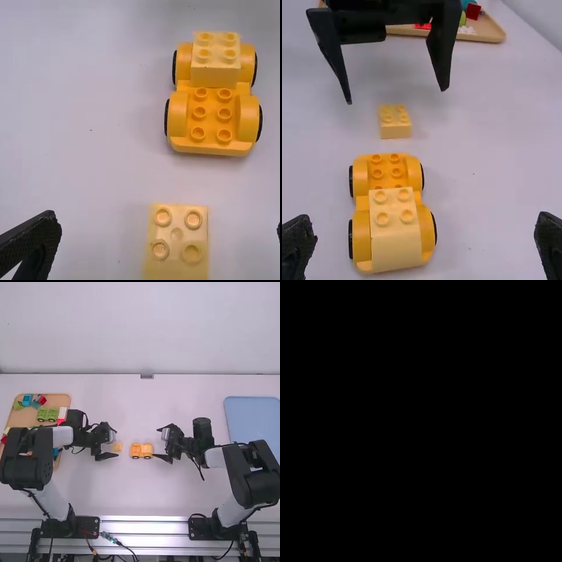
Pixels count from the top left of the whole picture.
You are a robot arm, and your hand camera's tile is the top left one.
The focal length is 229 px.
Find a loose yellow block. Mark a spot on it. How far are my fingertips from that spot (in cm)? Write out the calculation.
Where the fingertips would meet: pixel (168, 224), depth ≈ 9.5 cm
Loose yellow block: pixel (176, 259), depth ≈ 11.2 cm
Ahead = object depth - fingertip depth = 11.2 - 9.5 = 1.7 cm
Right of the fingertips ≈ 0.4 cm
Down from the fingertips ≈ 2.3 cm
Total distance = √(ahead² + right² + down²) = √(1.7² + 0.4² + 2.3²) = 2.9 cm
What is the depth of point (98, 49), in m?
0.22
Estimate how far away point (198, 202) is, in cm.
14.5
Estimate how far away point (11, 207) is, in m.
0.15
